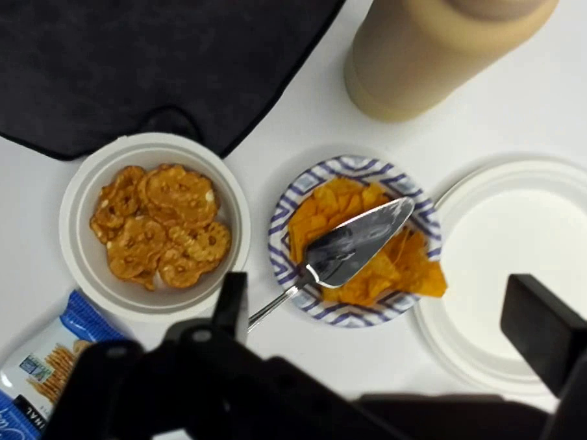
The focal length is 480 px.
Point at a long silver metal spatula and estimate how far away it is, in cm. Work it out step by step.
Location: (341, 252)
Edge pixels: (315, 240), (342, 284)
Apparent span = sqrt((342 - 315)**2 + (284 - 240)**2) = 52 px
Actual span ~ 4.6 cm
Depth = focal length * actual span / apparent span = 480 * 4.6 / 52 = 42.5 cm
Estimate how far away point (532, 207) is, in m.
0.450
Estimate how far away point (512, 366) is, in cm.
45.0
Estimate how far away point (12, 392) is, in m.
0.425
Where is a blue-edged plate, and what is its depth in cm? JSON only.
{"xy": [371, 171], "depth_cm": 42.2}
